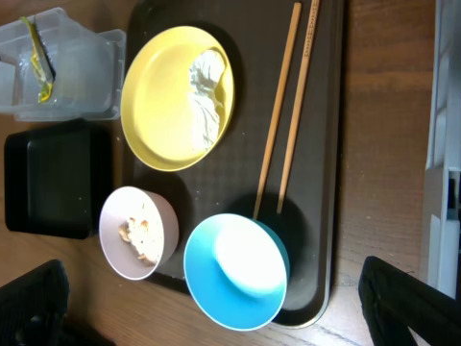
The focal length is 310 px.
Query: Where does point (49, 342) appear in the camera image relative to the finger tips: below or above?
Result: Below
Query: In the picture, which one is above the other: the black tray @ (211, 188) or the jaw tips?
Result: The black tray @ (211, 188)
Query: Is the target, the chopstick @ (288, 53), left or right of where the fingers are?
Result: right
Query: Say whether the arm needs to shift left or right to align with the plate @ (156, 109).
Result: left
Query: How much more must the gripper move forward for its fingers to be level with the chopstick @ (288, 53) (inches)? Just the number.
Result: 11.1
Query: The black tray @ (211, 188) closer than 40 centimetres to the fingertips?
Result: Yes
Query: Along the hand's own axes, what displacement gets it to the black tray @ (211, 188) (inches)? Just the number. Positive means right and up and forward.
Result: (0.1, -4.3, 10.7)
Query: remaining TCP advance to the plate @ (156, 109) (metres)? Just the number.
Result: 0.359
